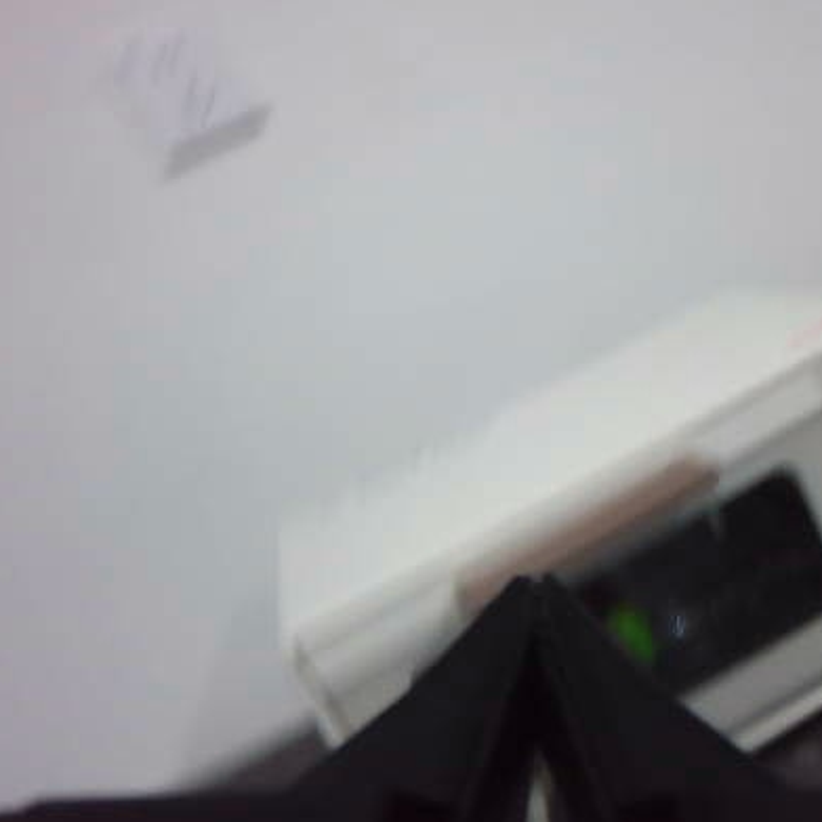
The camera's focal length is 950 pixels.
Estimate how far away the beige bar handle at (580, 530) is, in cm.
43.1
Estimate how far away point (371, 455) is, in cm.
79.7
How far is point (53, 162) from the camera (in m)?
0.70
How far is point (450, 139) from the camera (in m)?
0.77
